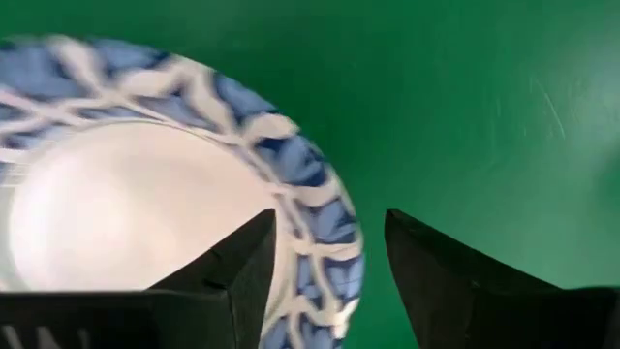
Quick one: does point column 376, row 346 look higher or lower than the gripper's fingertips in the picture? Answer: Lower
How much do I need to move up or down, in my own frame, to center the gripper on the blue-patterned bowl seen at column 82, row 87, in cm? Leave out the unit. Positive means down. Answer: -4.7
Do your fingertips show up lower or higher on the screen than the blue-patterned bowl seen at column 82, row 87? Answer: Lower
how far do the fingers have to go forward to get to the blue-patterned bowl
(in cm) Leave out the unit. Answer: 0.7
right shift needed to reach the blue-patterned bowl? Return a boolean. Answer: False
